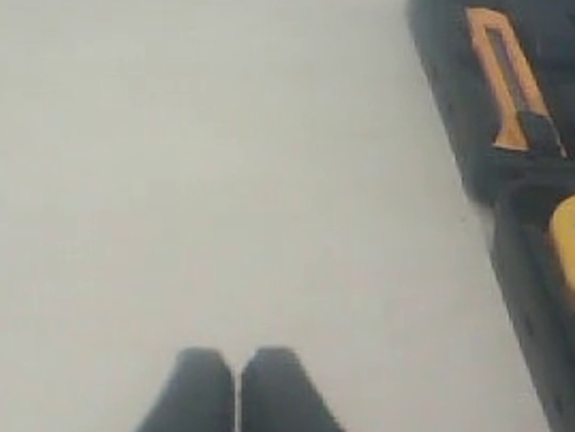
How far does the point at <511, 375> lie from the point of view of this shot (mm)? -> Approximately 373 millimetres
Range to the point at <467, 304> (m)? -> Approximately 0.398 metres
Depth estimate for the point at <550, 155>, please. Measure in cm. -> Approximately 42.1 centimetres
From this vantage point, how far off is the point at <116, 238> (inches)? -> Approximately 16.8 inches
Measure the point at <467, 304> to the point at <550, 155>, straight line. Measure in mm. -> Approximately 72 millimetres
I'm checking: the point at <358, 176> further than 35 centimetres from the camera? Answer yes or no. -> Yes
